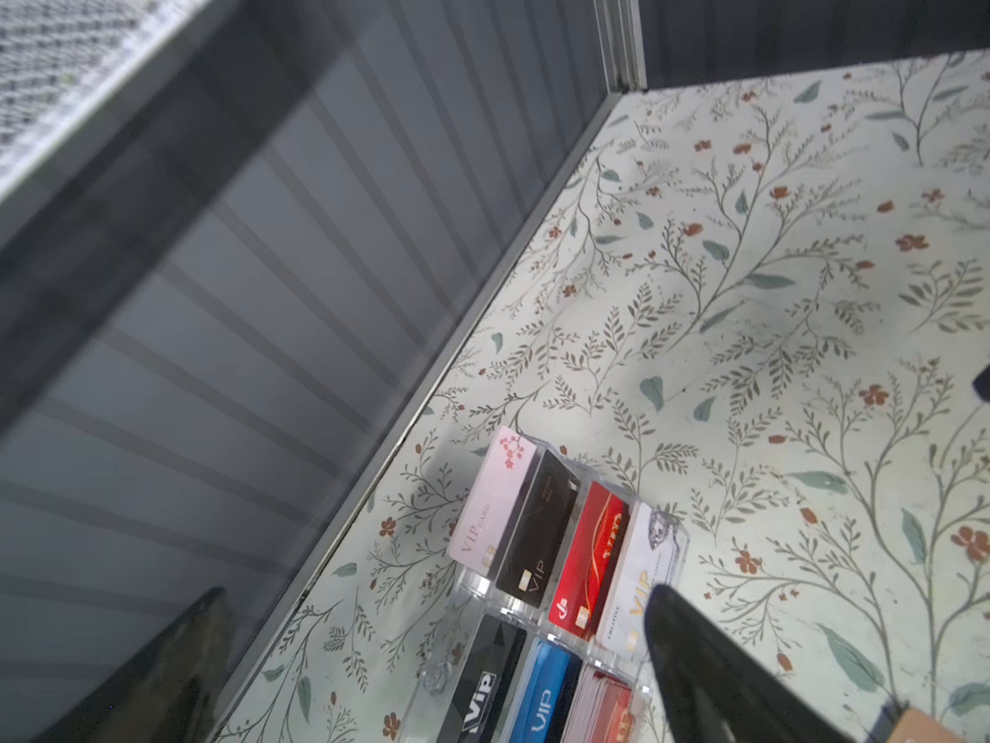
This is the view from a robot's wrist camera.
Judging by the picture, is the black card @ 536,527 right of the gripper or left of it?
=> right
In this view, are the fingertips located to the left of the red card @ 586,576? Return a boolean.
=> true
